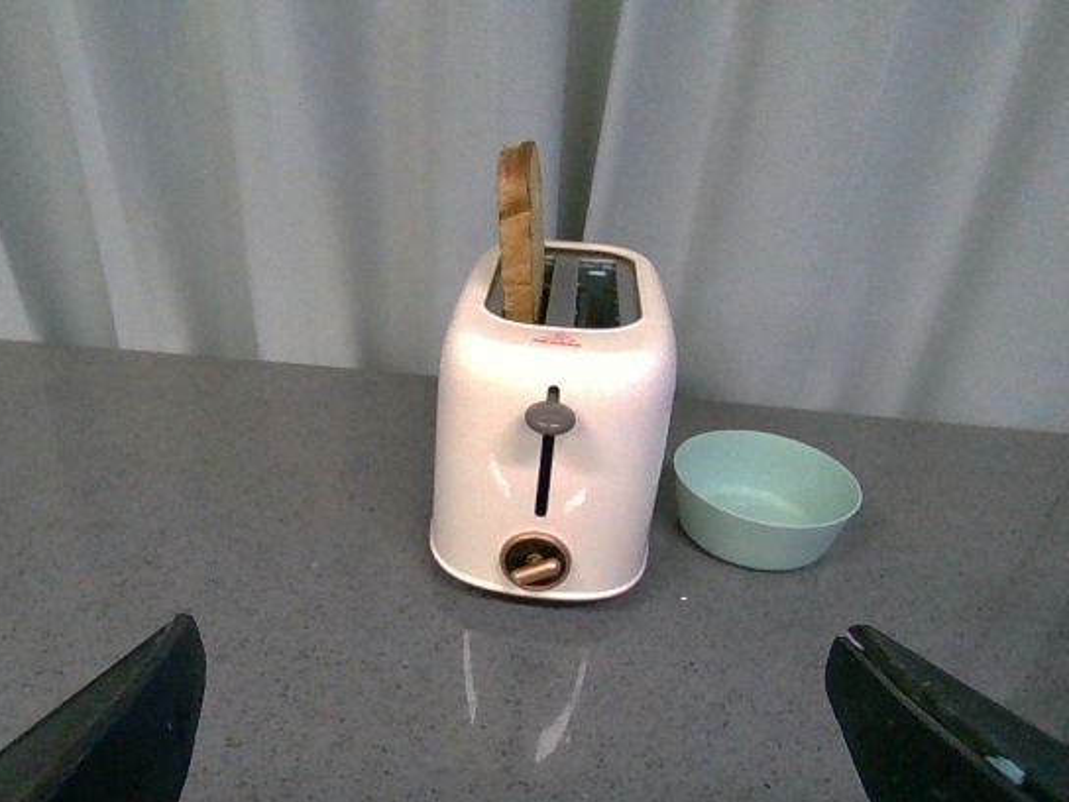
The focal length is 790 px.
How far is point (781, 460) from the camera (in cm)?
57.1
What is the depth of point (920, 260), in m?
0.62
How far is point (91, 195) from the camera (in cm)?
68.8
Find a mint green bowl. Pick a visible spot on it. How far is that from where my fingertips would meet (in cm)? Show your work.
Where the fingertips would meet: pixel (508, 648), depth ≈ 10.2 cm
Mint green bowl: pixel (765, 502), depth ≈ 56.9 cm
Forward = object depth - fingertip depth = 56.9 - 10.2 = 46.7 cm
Right of the fingertips ≈ 22.8 cm
Down from the fingertips ≈ -0.7 cm
Distance = sqrt(forward^2 + right^2 + down^2) = sqrt(46.7^2 + 22.8^2 + (-0.7)^2) = 52.0 cm
